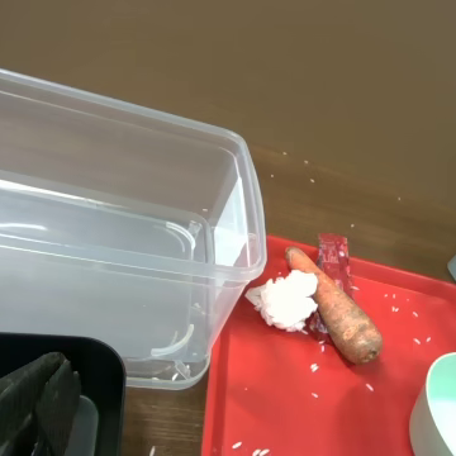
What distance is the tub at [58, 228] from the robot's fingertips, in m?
0.306 meters
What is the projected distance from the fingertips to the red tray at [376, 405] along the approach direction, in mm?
145 millimeters
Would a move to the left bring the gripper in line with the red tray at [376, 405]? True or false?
False
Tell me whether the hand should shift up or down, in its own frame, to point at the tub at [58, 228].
Down
